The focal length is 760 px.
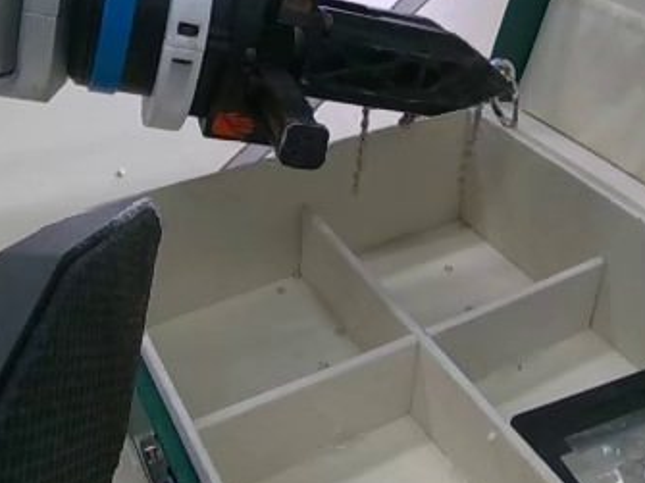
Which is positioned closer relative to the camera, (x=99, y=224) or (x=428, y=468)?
(x=99, y=224)

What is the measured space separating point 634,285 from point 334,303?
10.6cm

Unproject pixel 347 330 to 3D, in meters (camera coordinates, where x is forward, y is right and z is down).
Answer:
(0.276, 0.009, 0.032)

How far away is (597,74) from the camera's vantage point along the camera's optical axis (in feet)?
0.931

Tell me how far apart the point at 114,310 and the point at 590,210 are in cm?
21.8

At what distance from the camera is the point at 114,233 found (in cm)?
8.6

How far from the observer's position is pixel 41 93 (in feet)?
0.655

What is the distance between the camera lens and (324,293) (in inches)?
11.32

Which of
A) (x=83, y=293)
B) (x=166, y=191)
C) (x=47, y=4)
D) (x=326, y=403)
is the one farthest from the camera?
(x=166, y=191)

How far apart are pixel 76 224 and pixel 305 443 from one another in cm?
16.2

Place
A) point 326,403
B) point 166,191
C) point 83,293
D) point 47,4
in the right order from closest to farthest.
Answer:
point 83,293 < point 47,4 < point 326,403 < point 166,191

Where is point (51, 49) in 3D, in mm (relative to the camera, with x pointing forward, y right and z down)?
(192, -69, -49)

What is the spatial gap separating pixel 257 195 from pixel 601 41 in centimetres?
14.5

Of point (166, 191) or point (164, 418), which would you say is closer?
point (164, 418)

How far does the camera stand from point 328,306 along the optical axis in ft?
0.935

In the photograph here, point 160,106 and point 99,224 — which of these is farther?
point 160,106

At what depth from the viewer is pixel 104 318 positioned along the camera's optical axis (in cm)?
8.1

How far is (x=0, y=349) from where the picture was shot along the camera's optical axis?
0.212 ft

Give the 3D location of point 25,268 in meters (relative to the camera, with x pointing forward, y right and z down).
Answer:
(0.074, -0.028, 0.002)

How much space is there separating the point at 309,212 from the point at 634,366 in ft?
0.421

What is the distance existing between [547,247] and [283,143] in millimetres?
141

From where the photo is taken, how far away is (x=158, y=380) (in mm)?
190

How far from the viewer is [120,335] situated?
3.42 inches
